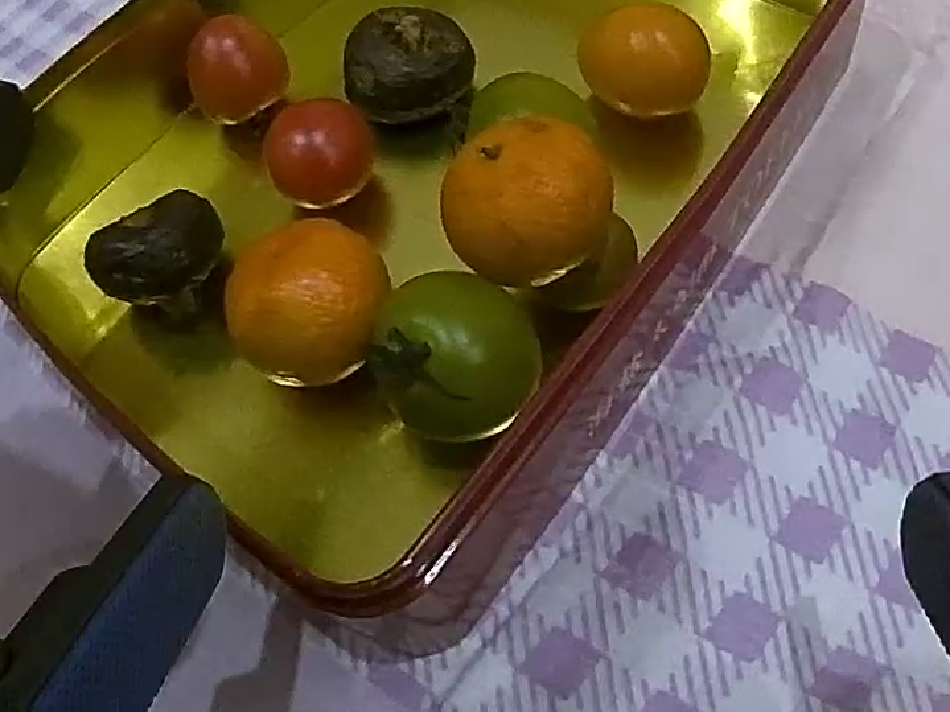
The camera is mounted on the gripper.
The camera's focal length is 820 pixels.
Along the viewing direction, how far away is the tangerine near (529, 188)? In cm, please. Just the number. 16.5
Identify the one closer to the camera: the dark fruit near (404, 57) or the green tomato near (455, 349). green tomato
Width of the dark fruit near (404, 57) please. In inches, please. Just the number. 1.5
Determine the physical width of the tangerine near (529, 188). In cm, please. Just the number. 3.7
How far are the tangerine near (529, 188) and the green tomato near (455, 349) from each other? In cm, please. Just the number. 3.5
